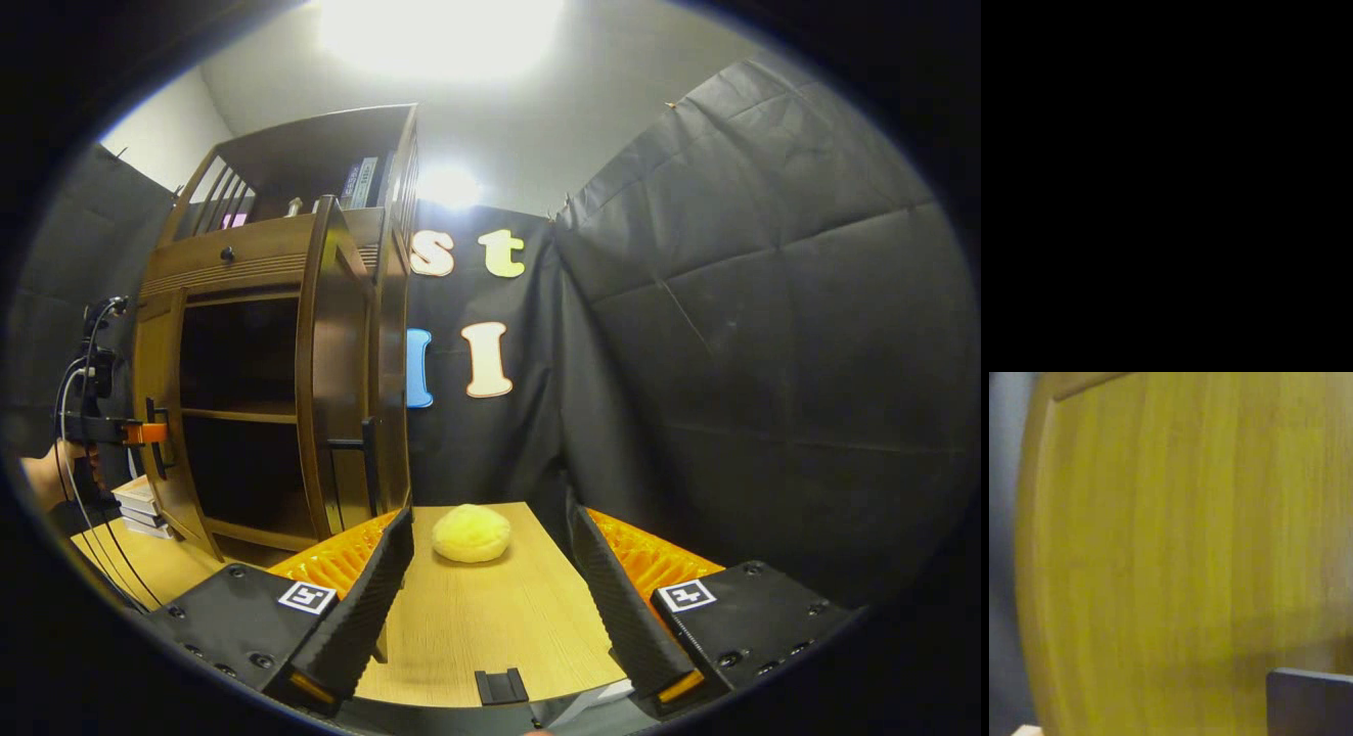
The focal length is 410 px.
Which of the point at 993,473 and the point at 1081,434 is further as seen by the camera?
the point at 993,473

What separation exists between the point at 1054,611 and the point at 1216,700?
0.397 ft

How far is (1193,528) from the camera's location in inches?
7.32

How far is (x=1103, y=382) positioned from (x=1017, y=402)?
3.180 ft

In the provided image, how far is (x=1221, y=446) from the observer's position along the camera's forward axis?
0.584ft

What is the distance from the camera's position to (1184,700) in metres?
0.190

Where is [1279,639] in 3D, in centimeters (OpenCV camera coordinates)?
(4.5, 4.1, 16.1)

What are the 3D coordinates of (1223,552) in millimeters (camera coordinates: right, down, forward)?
(23, -1, 177)

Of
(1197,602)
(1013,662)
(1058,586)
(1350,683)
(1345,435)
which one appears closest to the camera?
(1350,683)

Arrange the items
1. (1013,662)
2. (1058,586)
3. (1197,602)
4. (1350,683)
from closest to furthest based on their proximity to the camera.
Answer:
(1350,683), (1197,602), (1058,586), (1013,662)

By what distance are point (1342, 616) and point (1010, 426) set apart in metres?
1.095

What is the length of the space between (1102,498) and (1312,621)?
0.134m

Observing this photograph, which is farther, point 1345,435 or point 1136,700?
point 1136,700

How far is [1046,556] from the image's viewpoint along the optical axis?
0.249 meters

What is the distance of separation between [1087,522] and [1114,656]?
85mm

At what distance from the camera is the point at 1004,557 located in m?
0.957

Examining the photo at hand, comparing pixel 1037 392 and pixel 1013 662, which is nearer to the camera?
pixel 1037 392

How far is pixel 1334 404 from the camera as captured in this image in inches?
5.79

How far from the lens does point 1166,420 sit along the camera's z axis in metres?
0.196

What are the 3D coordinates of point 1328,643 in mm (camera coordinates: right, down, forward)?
(62, 42, 147)

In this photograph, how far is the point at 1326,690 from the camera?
10.6 cm

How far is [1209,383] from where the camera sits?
7.16 inches

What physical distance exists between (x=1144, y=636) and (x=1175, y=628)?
2.1 cm
